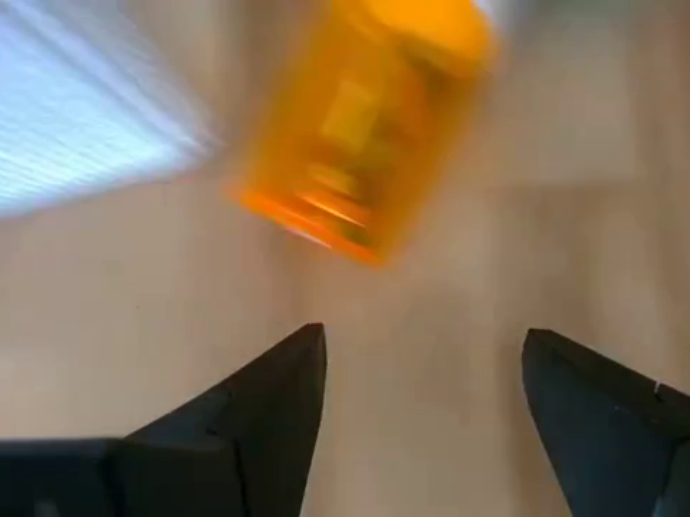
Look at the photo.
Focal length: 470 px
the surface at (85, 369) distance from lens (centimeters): 15
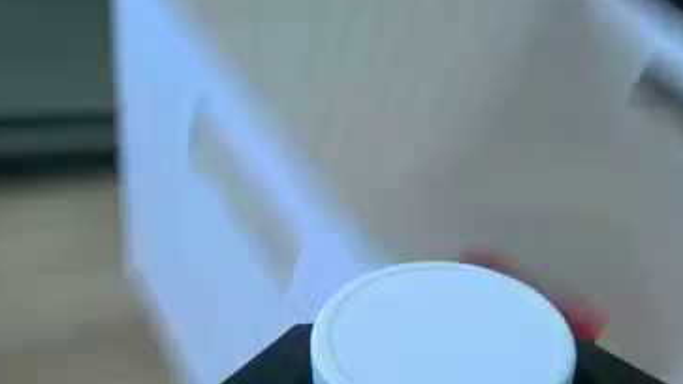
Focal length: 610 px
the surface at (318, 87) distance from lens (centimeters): 41
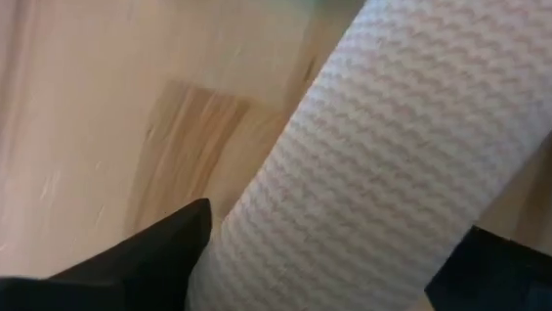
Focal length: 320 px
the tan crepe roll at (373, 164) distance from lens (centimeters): 7
